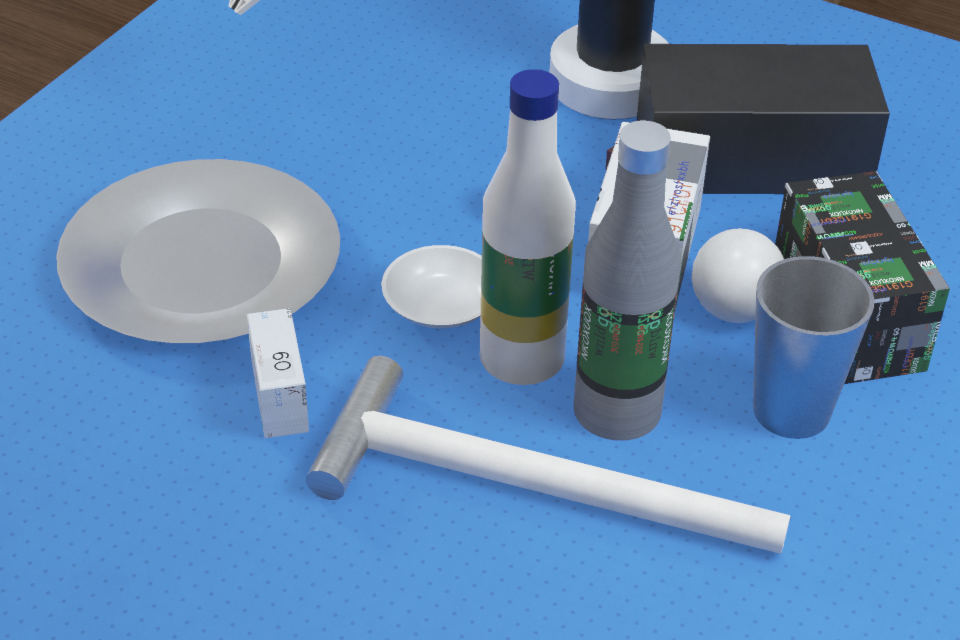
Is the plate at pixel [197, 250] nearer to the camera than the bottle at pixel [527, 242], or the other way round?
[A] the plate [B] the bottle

B

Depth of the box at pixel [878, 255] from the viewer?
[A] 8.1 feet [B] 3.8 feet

B

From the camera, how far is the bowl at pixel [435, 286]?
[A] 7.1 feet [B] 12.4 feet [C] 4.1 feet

C

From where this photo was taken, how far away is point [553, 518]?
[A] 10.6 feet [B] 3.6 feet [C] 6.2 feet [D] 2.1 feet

B

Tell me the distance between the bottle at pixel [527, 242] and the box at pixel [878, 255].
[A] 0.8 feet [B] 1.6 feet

A

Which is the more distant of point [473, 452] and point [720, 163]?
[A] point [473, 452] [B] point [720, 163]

B

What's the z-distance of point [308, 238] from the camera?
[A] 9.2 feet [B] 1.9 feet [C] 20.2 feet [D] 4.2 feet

D

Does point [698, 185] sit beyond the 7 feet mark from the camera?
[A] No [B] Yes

A

